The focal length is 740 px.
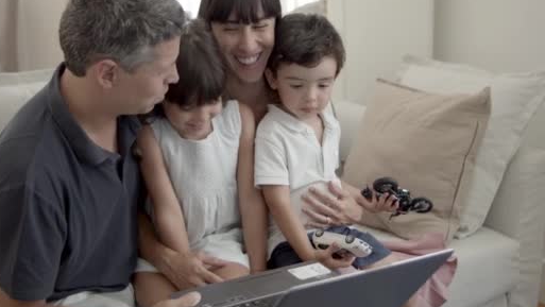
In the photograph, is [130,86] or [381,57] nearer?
[130,86]

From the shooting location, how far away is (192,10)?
386 centimetres

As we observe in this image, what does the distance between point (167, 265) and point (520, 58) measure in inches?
61.5

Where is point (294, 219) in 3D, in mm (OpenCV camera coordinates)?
(48, 141, 1595)

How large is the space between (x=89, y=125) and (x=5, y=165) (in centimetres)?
19

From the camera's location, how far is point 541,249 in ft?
6.85

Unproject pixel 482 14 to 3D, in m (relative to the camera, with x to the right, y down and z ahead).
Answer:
(0.74, -0.49, 2.62)

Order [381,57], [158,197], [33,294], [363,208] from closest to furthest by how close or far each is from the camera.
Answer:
[33,294], [158,197], [363,208], [381,57]

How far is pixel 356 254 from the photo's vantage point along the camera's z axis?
146 cm

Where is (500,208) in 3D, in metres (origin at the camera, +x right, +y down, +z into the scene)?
(0.64, 0.16, 2.09)

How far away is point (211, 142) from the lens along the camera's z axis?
1.58 metres

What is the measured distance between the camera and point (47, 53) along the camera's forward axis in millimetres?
5017

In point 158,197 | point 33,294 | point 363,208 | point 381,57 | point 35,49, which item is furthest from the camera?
point 35,49

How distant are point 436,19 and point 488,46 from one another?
25 centimetres

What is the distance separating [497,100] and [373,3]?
3.17ft

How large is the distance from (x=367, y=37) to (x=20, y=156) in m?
1.95

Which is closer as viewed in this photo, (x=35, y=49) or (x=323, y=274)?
(x=323, y=274)

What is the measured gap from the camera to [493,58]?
261cm

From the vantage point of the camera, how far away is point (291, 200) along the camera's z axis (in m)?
1.68

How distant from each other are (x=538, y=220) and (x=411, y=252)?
1.68 ft

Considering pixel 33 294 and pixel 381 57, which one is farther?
pixel 381 57

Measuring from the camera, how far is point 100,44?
1.23 meters

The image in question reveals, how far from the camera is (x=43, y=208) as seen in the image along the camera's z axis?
1.23m
